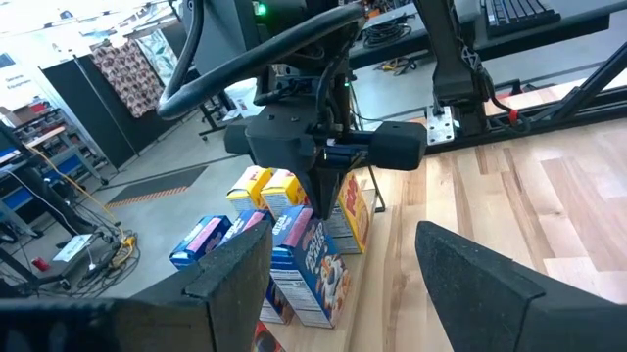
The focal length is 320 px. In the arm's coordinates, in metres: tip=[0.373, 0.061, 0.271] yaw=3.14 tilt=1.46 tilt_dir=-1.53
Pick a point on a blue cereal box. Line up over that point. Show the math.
Blue cereal box: at (310, 275)
Where the gripper would land: below the image
Offset right in the image ~ -0.073 m
Offset up in the image ~ 0.145 m
Image right, in the arm's axes = (cos(yaw), sin(yaw)) = (cos(3.14), sin(3.14)) = (-1.000, 0.002)
Image up, in the arm's axes = (-sin(yaw), cos(yaw)) = (-0.002, -1.000)
Move = offset right * image right + offset up * image up = -0.073 * (-1.000, 0.002) + 0.145 * (-0.002, -1.000) = (0.073, -0.145) m
New position = tip + move = (0.373, 0.061) + (0.073, -0.145) = (0.446, -0.084) m
Distance to move = sqrt(0.073**2 + (-0.145)**2) = 0.162 m
Lined up already (within 0.02 m)? 0.162 >= 0.02, so no
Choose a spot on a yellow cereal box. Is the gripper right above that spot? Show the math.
Yellow cereal box: at (245, 194)
Where the gripper would land: below the image
Offset right in the image ~ -0.151 m
Offset up in the image ~ 0.281 m
Image right, in the arm's axes = (cos(yaw), sin(yaw)) = (cos(3.14), sin(3.14)) = (-1.000, 0.002)
Image up, in the arm's axes = (-sin(yaw), cos(yaw)) = (-0.002, -1.000)
Move = offset right * image right + offset up * image up = -0.151 * (-1.000, 0.002) + 0.281 * (-0.002, -1.000) = (0.150, -0.281) m
New position = tip + move = (0.373, 0.061) + (0.150, -0.281) = (0.523, -0.220) m
Distance to move = sqrt(0.150**2 + (-0.281)**2) = 0.319 m
Lined up (within 0.02 m)? 0.319 >= 0.02, so no
